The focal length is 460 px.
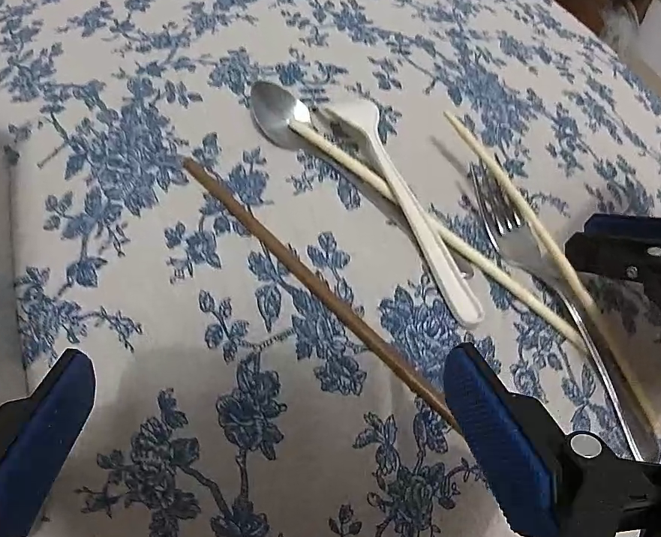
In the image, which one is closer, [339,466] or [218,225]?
[339,466]

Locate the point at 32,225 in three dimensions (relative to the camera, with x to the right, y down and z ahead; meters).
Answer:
(-0.137, -0.018, 0.181)

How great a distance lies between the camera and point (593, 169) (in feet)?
0.869

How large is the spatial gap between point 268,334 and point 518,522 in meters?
0.121

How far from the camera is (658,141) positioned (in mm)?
306

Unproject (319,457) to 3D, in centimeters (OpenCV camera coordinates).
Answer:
(-0.2, 6.8, 15.6)

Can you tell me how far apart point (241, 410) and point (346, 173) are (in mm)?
125

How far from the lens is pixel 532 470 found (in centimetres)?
7.4

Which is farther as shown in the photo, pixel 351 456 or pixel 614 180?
pixel 614 180

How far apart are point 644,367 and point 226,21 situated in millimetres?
340

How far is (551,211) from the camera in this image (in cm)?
23.7

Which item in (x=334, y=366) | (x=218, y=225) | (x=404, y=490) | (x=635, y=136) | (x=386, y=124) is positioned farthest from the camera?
(x=635, y=136)

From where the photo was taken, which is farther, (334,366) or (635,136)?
(635,136)

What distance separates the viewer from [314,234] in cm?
20.5

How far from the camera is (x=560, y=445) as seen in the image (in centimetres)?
7.8

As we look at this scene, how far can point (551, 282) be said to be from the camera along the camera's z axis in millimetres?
211

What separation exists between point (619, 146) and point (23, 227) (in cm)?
38.2

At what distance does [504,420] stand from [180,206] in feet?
0.540

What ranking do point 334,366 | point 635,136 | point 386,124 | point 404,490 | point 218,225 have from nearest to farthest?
point 404,490 → point 334,366 → point 218,225 → point 386,124 → point 635,136

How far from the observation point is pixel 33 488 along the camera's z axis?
0.069 metres

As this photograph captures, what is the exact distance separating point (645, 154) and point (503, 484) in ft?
1.048

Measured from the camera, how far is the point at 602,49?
1.241 ft

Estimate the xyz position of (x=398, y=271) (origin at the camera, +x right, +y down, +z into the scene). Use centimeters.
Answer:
(3.0, 0.2, 20.1)
